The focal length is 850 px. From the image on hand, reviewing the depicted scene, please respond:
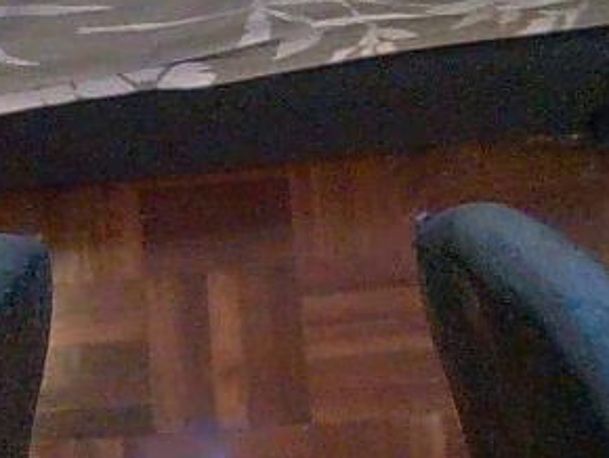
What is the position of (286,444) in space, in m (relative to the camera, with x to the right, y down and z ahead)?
(-0.016, 0.177, 0.700)

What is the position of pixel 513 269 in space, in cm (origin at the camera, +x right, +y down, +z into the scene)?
(2.0, 0.4, 8.3)

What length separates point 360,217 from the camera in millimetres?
727

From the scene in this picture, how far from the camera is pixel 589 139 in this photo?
744 millimetres

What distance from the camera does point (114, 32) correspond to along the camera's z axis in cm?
40.4

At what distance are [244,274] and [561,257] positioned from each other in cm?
64.0

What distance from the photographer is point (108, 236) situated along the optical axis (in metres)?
0.714

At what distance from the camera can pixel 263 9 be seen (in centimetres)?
39.9

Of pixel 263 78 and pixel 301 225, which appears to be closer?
pixel 263 78

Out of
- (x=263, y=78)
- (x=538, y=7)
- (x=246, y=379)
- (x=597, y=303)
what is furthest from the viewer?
(x=246, y=379)

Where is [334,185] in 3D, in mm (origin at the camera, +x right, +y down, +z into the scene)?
(25, -36, 729)

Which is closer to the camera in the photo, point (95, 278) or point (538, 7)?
point (538, 7)

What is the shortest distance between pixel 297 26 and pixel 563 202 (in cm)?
40.0

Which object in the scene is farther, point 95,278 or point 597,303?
point 95,278

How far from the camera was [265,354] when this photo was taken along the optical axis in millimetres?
709

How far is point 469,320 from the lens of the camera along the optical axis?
3.60 inches

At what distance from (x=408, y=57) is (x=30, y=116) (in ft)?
0.749

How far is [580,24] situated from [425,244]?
15.61 inches

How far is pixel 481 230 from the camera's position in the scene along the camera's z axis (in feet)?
0.301

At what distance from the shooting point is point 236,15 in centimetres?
40.0

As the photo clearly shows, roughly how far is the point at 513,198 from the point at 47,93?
1.400ft

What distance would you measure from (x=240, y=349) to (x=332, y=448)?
109 mm

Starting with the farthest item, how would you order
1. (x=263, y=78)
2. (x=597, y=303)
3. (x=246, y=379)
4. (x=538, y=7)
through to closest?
1. (x=246, y=379)
2. (x=263, y=78)
3. (x=538, y=7)
4. (x=597, y=303)
